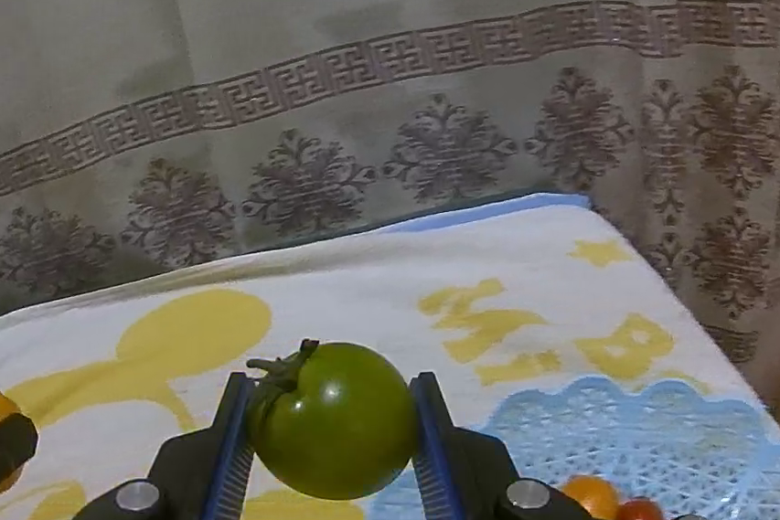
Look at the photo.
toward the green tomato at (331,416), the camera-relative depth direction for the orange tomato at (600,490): closer
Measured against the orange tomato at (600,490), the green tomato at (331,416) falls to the left in the image.
